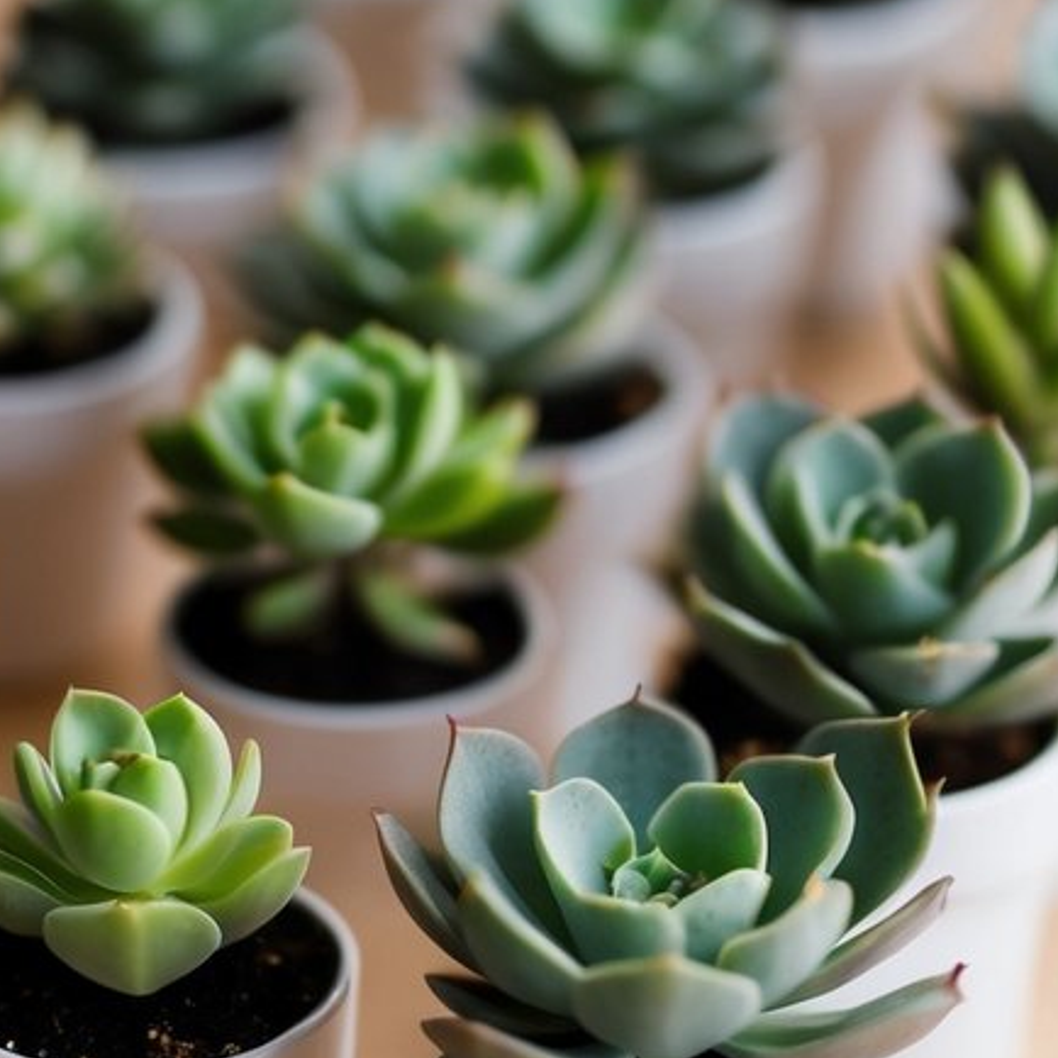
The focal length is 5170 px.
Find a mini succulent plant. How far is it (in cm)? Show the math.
Pixel: (671, 917)
Edges: (422, 930), (937, 905)
Apparent size = √((937 − 422)² + (930 − 905)²) = 516 px
True size ≈ 6.3 cm
Depth = focal length × true size / apparent size = 5170 × 6.3 / 516 = 63.1 cm
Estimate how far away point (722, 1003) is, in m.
0.612
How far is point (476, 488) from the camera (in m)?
0.725
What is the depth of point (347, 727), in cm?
73.4
